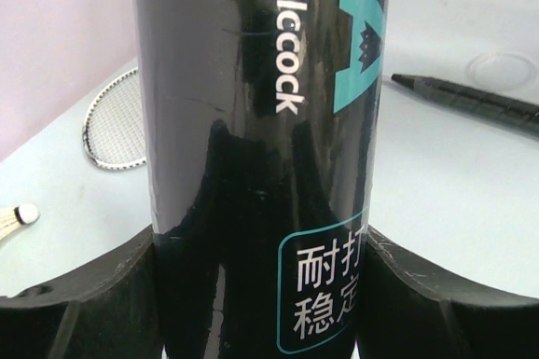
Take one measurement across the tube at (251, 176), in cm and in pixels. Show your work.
True size ≈ 5.8 cm
Opposite edges: (149, 176), (370, 176)
Apparent size = 370 − 149 = 221 px
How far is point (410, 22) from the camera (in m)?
0.516
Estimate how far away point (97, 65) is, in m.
0.657
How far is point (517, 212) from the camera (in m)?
0.331
